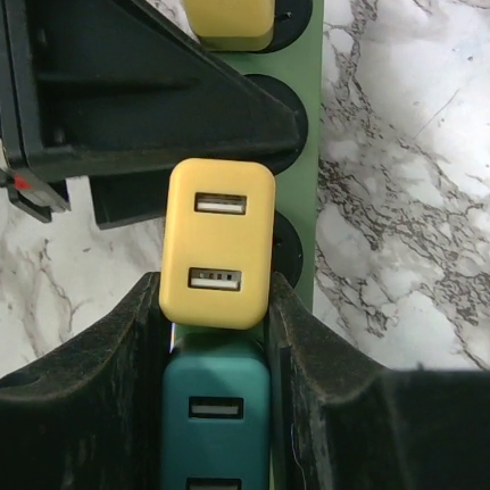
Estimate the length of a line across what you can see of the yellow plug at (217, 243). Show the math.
Actual size ≈ 2.4 cm
Edges: (165, 239), (270, 248)
Size in the image = √((270 - 165)² + (248 - 239)²) = 105 px
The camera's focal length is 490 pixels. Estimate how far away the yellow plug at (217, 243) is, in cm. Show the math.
Depth = focal length · actual size / size in the image = 490 · 2.4 / 105 = 11.2 cm
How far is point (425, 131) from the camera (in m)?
0.241
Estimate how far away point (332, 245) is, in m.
0.253
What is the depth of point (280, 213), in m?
0.159
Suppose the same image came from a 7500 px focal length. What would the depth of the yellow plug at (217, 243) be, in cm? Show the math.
Depth = focal length · actual size / size in the image = 7500 · 2.4 / 105 = 171.4 cm
